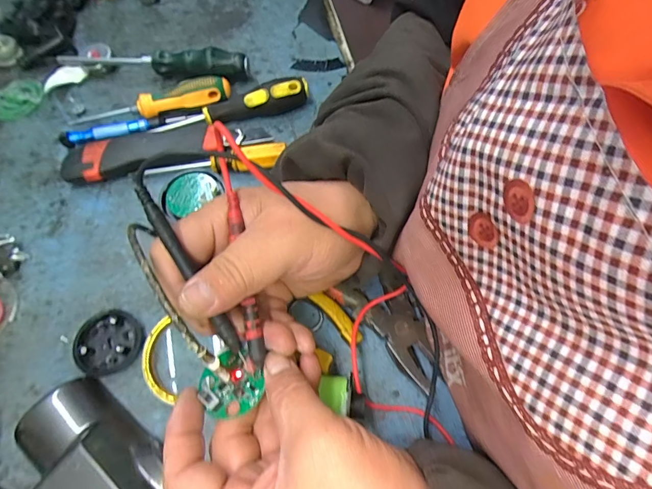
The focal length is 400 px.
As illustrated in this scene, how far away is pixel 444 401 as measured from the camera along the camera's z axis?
0.28 m

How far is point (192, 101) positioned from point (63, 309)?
21.7 cm

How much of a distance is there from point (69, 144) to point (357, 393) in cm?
34.9

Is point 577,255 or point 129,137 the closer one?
point 577,255

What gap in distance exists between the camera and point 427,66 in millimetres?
294

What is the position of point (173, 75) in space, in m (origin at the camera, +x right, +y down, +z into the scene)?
(-0.159, -0.176, 0.412)

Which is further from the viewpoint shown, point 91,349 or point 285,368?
point 91,349

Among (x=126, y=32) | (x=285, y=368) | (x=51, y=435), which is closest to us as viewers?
(x=285, y=368)

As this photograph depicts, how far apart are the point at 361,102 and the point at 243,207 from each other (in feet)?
0.42

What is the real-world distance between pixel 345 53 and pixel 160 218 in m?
0.37

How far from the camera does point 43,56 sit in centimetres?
43.2

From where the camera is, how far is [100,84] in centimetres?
42.0

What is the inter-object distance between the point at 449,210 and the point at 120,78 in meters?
0.40

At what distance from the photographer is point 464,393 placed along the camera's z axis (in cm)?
23.8

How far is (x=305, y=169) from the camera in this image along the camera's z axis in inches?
9.75

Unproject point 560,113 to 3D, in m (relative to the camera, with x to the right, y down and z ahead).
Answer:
(0.079, -0.044, 0.133)

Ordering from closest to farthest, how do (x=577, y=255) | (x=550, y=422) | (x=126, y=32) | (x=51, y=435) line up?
(x=577, y=255), (x=550, y=422), (x=51, y=435), (x=126, y=32)

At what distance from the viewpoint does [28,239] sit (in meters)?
0.34

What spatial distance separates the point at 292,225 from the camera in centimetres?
21.0

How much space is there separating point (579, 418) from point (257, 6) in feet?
1.70

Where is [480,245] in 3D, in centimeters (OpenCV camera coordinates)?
(7.2, 0.0, 18.3)

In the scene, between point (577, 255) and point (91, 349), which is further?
point (91, 349)

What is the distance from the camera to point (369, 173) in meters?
0.23
